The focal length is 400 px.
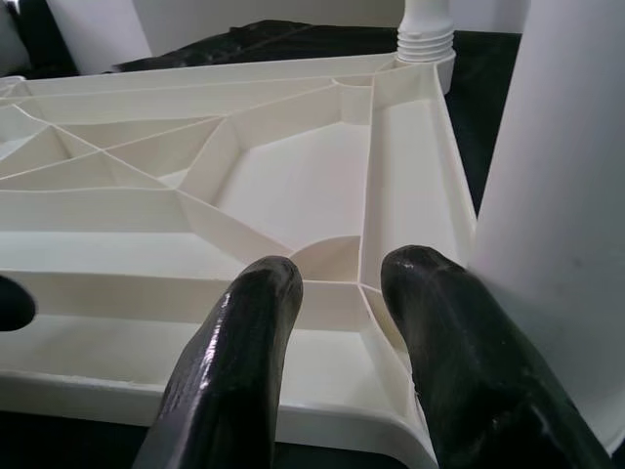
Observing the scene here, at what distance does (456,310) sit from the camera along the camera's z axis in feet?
0.22

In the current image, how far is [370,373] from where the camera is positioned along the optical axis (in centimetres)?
12.3

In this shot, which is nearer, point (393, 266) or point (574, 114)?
point (574, 114)

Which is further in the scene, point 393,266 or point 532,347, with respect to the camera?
point 393,266

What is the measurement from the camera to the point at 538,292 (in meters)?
0.08

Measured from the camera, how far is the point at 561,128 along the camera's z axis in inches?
2.58

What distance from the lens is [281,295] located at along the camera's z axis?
7.8cm

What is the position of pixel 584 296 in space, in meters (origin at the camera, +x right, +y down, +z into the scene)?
(0.052, 0.013, 0.074)

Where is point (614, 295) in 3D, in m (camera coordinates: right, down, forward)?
(0.056, 0.012, 0.072)

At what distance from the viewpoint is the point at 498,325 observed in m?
0.06

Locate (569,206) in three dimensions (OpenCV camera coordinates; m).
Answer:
(0.045, -0.004, 0.069)

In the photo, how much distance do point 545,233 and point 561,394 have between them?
2.9 centimetres

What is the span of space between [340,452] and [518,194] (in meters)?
0.08

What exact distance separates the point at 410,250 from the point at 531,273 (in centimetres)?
2.5

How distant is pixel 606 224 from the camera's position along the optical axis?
67 mm

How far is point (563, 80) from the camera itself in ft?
0.21

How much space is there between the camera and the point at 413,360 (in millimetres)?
84

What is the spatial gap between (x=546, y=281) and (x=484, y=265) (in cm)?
1.3

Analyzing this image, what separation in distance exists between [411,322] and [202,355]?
4.4 cm
